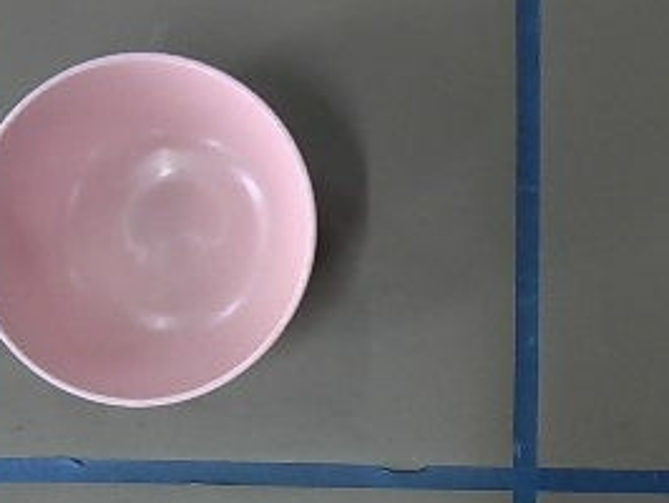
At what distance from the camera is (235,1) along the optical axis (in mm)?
505

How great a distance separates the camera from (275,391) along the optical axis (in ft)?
1.624

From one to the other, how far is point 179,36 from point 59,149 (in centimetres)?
7.3

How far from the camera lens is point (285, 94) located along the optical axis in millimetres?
500

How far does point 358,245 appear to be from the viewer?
49.3 centimetres

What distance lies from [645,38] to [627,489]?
188mm

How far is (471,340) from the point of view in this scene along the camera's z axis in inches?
19.10

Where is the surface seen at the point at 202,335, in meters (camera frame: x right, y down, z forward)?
(-0.054, 0.035, 0.483)

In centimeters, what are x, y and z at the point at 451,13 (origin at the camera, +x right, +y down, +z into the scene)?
(5.0, -10.1, 49.2)

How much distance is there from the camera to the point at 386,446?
488 mm

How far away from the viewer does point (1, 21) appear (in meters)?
0.518

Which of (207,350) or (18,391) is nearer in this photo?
(207,350)

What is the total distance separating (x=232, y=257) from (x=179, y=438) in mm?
81

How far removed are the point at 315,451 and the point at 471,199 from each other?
0.409 feet

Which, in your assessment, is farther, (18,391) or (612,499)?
(18,391)

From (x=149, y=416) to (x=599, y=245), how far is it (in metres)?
0.204

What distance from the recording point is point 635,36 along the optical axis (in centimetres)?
48.1

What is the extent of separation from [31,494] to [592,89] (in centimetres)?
29.4

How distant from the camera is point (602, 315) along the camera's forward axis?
478mm

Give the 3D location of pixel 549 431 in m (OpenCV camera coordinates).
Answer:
(0.090, 0.075, 0.479)
